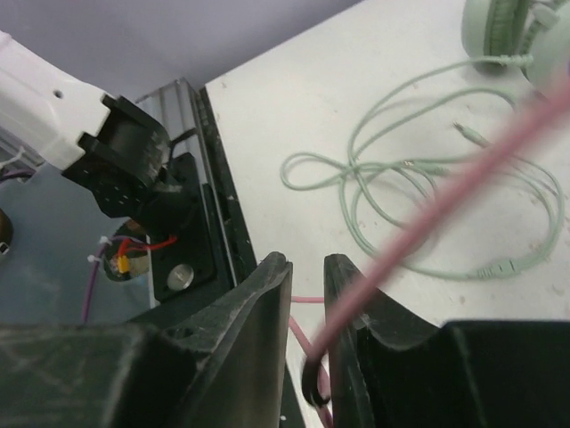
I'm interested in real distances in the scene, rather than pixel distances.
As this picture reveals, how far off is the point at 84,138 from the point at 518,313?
37.0cm

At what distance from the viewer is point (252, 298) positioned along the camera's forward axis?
9.6 centimetres

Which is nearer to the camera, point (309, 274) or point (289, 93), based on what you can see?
point (309, 274)

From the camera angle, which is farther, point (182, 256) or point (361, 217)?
point (182, 256)

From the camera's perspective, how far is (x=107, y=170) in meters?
0.344

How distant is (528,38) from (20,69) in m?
0.420

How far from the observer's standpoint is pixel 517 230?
0.308 metres

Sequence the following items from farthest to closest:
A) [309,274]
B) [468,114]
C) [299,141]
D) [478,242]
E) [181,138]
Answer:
[181,138], [299,141], [468,114], [309,274], [478,242]

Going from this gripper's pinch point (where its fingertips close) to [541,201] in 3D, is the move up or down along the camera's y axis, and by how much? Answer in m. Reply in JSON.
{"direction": "up", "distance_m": 0.029}

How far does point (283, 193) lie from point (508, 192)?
224 millimetres

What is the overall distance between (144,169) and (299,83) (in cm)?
26.4

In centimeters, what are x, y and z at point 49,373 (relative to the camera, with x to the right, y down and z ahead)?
(-1.9, 1.3, 3.2)

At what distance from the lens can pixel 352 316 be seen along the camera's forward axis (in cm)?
8.4

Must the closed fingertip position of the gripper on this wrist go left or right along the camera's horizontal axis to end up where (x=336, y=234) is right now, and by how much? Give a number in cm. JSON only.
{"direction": "right", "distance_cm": 4.2}

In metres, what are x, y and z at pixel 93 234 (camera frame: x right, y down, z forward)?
(-0.245, 0.026, 0.514)

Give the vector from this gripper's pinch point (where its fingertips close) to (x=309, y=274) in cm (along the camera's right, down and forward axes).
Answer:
(1.5, 3.8, 21.3)

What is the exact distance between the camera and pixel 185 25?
58.6 centimetres

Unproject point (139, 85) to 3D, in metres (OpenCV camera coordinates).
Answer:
(-0.233, -0.208, 0.639)

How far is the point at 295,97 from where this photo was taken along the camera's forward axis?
516 mm

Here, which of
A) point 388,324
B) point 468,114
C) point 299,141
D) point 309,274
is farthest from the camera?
point 299,141

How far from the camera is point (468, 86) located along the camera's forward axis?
0.412 m

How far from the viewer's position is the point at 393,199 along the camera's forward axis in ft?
1.219

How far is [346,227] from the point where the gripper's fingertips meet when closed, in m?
0.232

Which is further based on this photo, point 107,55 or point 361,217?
point 107,55

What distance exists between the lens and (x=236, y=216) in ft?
1.445

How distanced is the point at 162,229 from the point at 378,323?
380mm

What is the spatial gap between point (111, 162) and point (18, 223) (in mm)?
360
